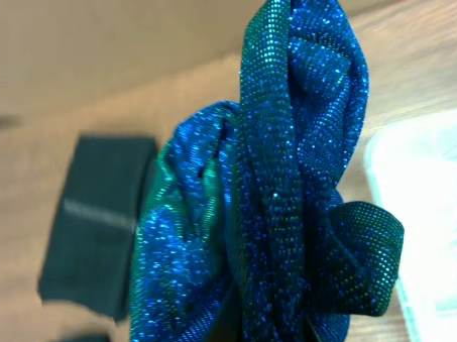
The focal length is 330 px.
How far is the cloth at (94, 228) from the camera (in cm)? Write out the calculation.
True span ≈ 22.4 cm
Endpoints: (82, 304), (110, 137)
Apparent span = √((110 - 82)² + (304 - 137)²) = 169 px
Distance = focal length · true span / apparent span = 330 · 22.4 / 169 = 43.7 cm
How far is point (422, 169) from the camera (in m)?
0.380
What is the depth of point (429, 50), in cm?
40.2
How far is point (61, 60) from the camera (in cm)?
41.2
